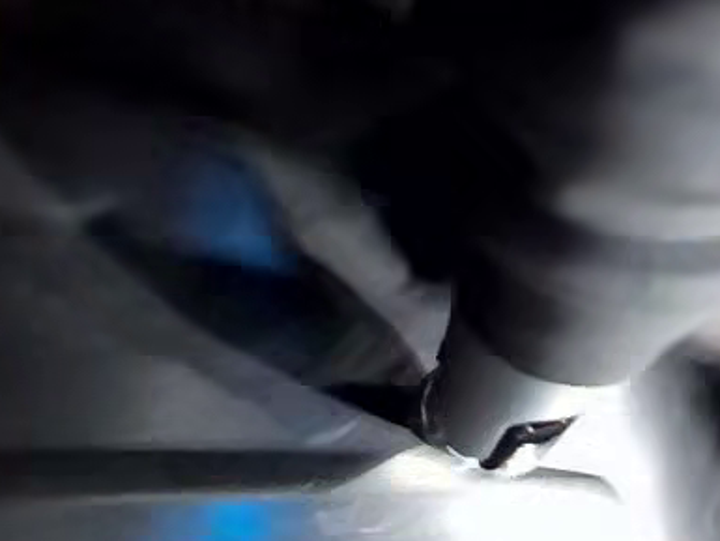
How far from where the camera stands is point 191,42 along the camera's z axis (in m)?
0.109

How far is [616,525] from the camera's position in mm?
125

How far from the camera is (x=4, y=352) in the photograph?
0.099m

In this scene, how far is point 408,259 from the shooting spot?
11.7cm

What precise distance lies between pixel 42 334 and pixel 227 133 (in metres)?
0.048

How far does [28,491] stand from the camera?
9.5 centimetres

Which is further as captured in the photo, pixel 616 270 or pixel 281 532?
pixel 281 532

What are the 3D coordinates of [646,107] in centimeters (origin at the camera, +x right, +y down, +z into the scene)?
(4.2, -2.4, 8.3)

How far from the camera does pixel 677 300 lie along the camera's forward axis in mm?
68

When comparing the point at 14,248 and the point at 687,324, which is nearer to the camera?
the point at 687,324

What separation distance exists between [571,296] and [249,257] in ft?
0.209

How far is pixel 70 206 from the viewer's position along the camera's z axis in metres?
0.106

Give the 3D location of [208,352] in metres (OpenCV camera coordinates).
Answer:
(-0.029, 0.016, 0.109)

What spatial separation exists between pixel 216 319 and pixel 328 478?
0.124 feet

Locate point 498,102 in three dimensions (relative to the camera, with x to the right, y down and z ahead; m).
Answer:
(0.016, -0.020, 0.068)

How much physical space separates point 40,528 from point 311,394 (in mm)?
50

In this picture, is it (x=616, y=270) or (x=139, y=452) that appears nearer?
(x=616, y=270)

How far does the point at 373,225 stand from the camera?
0.115 metres

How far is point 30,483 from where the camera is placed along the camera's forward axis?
9.6 cm

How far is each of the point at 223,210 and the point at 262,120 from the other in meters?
0.018

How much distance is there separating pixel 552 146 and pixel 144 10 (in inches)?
3.06
